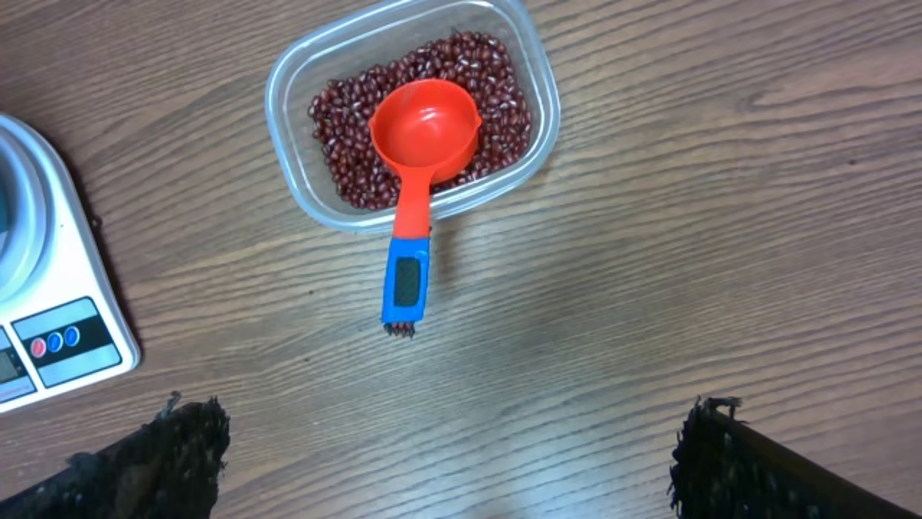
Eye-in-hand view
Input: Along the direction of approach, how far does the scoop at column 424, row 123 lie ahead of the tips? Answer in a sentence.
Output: Projected onto the approach axis, the distance from the fingertips to the scoop at column 424, row 123 comes to 232 millimetres.
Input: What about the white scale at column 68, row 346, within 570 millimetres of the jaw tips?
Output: yes
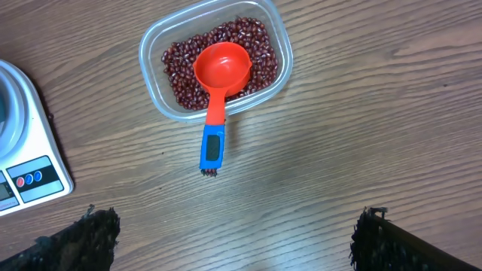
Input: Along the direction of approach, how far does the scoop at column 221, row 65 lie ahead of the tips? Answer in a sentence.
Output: Projected onto the approach axis, the distance from the fingertips to the scoop at column 221, row 65 comes to 234 millimetres.
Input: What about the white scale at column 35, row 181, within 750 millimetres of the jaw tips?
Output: yes
